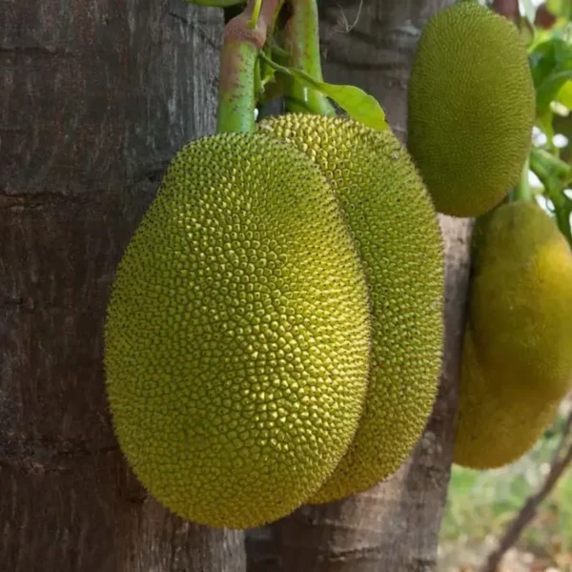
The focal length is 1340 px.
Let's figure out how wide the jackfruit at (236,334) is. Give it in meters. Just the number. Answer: 0.21
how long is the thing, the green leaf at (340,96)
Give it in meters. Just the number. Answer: 0.14
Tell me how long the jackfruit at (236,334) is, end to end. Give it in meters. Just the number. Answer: 0.32
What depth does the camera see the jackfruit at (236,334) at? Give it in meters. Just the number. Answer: 1.07
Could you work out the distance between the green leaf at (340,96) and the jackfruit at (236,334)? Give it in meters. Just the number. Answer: 0.31
